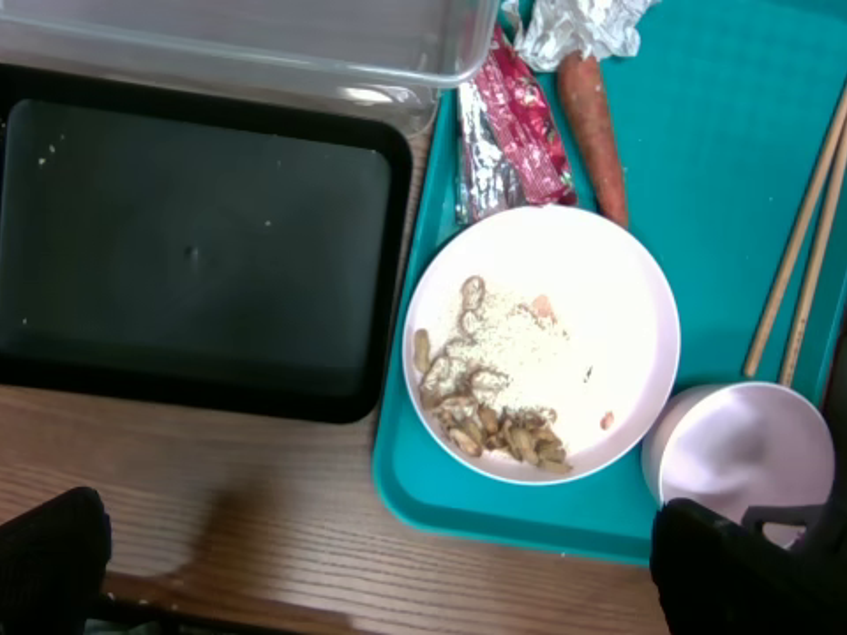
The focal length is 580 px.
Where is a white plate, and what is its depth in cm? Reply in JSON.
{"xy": [551, 249], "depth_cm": 38.2}
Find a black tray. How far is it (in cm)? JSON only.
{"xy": [175, 221], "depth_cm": 37.5}
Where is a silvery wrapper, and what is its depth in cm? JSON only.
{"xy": [576, 25], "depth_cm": 34.7}
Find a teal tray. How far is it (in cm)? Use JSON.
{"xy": [724, 96], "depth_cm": 38.9}
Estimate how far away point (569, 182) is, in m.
0.36
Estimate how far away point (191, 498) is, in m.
0.39
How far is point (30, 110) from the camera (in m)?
0.36
